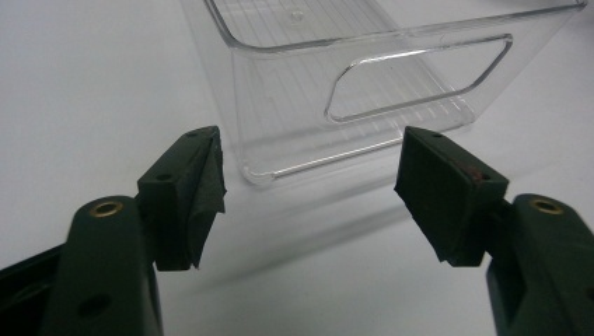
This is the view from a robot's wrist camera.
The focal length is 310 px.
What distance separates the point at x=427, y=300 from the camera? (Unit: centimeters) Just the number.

13.4

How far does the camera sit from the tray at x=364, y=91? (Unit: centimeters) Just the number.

19.4

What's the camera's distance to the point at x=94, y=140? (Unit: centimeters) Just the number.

15.6

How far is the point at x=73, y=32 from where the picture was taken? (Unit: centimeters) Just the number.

19.7

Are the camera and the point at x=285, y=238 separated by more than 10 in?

No.

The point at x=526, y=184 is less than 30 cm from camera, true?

Yes.

